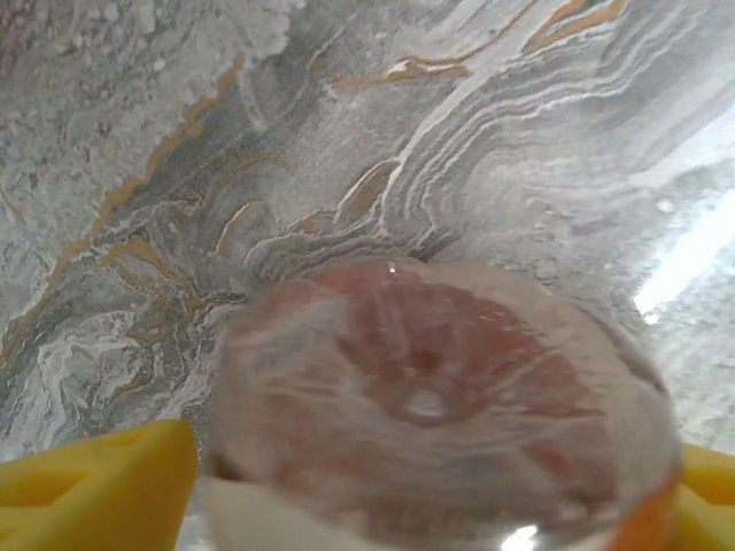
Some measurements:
How far off is the point at (x=180, y=313) from the point at (x=381, y=195)?
[A] 11.4 centimetres
[B] 5.4 centimetres
Answer:
B
What is the distance between the camera and the point at (x=113, y=142)?
[A] 5.8 centimetres
[B] 9.6 centimetres
Answer:
B
Tell me the distance between the camera and the point at (x=415, y=388).
[A] 4.6 centimetres
[B] 8.2 centimetres
[C] 1.5 centimetres
[D] 2.6 centimetres
Answer:
B
Quick one: depth of the point at (x=236, y=272)?
[A] 20.2 centimetres
[B] 4.9 centimetres
[C] 9.9 centimetres
[D] 2.4 centimetres
Answer:
C
